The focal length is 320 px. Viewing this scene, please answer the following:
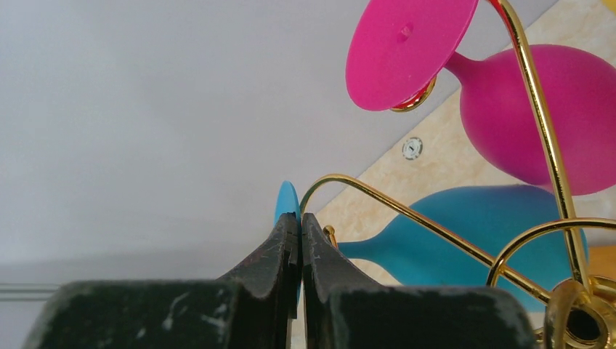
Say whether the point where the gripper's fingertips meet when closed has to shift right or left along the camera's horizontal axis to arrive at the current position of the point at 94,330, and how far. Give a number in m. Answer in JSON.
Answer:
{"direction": "left", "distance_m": 0.017}

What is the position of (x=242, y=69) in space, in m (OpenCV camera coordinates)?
(-0.087, -0.141, 0.412)

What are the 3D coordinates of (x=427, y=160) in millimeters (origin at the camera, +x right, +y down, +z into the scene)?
(196, -27, 515)

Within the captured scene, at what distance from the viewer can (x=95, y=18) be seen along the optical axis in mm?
332

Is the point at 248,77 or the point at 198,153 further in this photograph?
the point at 198,153

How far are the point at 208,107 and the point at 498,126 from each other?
38.5cm

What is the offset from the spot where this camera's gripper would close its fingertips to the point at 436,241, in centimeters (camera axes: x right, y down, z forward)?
(7.2, 1.4, 1.7)

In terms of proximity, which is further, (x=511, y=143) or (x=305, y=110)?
(x=305, y=110)

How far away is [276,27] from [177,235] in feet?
1.716

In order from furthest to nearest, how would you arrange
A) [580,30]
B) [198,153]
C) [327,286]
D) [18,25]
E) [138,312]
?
[198,153] > [580,30] > [18,25] > [327,286] > [138,312]

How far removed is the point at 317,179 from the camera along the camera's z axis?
0.633 m

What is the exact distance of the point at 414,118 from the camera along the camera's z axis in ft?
1.767

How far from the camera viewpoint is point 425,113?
1.747 ft

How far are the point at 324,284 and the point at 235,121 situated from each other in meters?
0.438

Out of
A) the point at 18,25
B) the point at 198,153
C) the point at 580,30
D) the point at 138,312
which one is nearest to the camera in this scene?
the point at 138,312

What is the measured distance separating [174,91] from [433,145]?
40.0 cm

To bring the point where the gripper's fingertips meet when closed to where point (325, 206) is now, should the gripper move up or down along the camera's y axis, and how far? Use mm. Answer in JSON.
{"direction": "down", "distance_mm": 47}

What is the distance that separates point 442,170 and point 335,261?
448 mm

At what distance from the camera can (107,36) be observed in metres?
0.348

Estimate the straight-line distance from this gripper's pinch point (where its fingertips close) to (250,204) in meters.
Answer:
0.530

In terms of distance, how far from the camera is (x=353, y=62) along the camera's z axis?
15.9 centimetres

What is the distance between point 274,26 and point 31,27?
258 millimetres

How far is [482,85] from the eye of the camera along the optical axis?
0.520 feet

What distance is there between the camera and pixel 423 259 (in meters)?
0.164

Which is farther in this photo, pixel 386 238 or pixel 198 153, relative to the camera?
pixel 198 153

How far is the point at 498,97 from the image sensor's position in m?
0.155

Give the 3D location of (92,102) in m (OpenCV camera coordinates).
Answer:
(-0.284, -0.098, 0.409)
